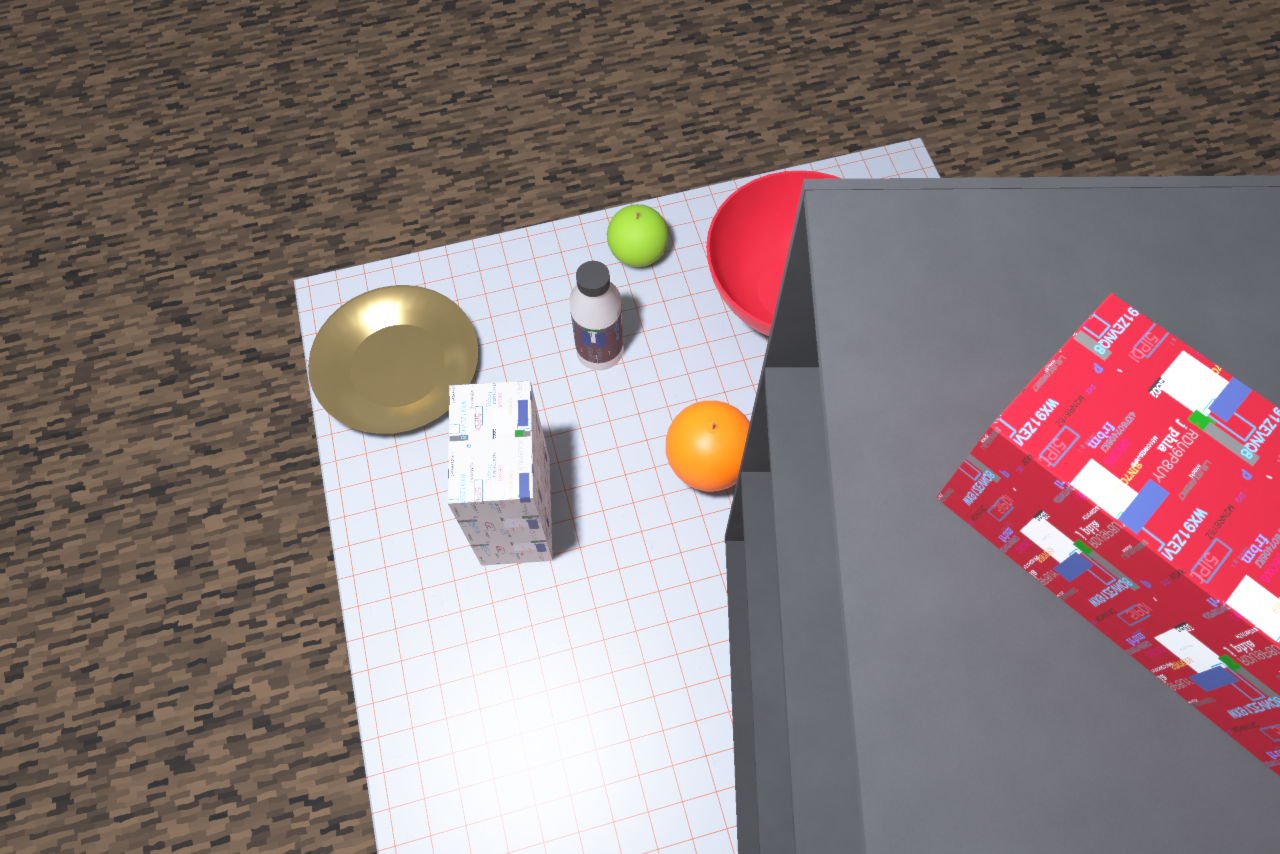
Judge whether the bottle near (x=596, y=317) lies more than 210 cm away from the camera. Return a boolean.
False
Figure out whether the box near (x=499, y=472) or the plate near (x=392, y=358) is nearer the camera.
box
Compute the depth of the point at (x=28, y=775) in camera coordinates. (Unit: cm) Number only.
141.0
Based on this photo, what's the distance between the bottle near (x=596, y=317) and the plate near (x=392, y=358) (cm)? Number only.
23.0
